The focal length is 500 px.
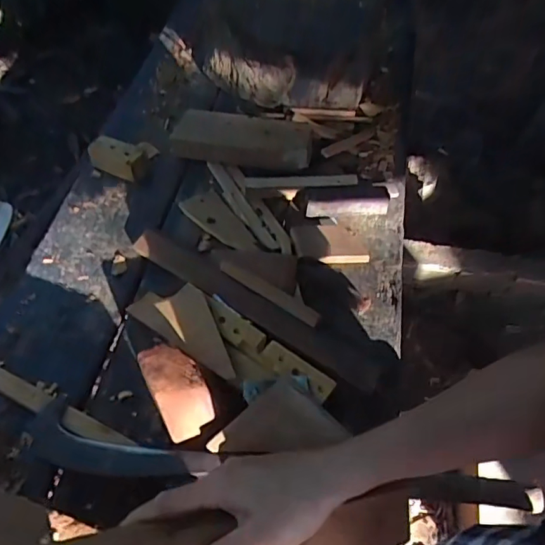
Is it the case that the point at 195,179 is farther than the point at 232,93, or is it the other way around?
the point at 232,93

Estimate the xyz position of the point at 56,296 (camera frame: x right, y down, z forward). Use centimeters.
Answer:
(-35.8, 3.9, 83.2)

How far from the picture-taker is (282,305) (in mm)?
818

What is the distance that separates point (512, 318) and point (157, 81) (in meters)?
1.21

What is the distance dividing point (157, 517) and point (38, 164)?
159.6cm

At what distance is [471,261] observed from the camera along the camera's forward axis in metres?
1.52

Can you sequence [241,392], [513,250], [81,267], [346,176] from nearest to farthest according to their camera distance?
[241,392]
[81,267]
[346,176]
[513,250]

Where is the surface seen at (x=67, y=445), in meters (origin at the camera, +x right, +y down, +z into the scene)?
(-0.270, 0.228, 0.661)

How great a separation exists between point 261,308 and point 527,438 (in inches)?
19.84

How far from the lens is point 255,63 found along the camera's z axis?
104.8 cm

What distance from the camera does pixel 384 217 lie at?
965 mm

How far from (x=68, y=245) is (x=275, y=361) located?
0.45 m

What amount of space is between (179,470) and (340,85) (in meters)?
0.83

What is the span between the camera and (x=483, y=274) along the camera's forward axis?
59.46 inches

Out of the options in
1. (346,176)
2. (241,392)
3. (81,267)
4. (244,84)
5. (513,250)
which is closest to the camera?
(241,392)

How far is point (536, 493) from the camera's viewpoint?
1.906ft

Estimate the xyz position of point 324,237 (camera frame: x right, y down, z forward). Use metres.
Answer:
(0.094, -0.064, 0.913)

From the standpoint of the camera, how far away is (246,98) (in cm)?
117.3

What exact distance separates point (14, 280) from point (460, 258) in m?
1.21

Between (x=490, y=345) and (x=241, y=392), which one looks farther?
(x=490, y=345)

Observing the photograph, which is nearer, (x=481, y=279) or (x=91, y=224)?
(x=91, y=224)

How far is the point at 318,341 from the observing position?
78.4 cm

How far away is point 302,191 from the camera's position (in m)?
0.97
